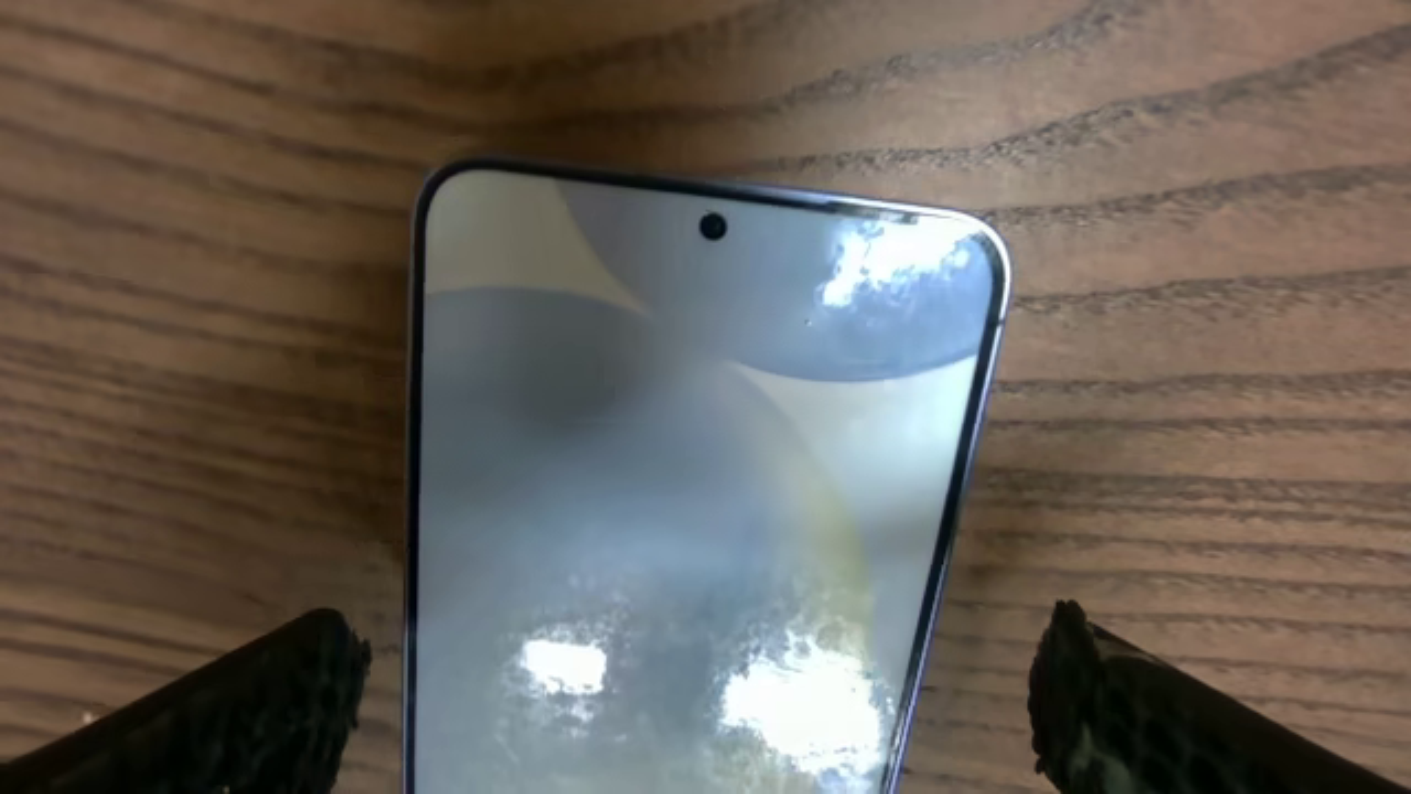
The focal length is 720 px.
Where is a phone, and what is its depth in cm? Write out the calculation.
Position in the image: (695, 462)
Edge pixels: (412, 475), (965, 485)
Apparent span = √((965 − 412)² + (485 − 475)²) = 553 px
Physical span ≈ 8.5 cm
Depth = focal length × physical span / apparent span = 720 × 8.5 / 553 = 11.1 cm
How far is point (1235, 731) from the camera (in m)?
0.065
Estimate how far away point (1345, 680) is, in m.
0.116
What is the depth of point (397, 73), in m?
0.097
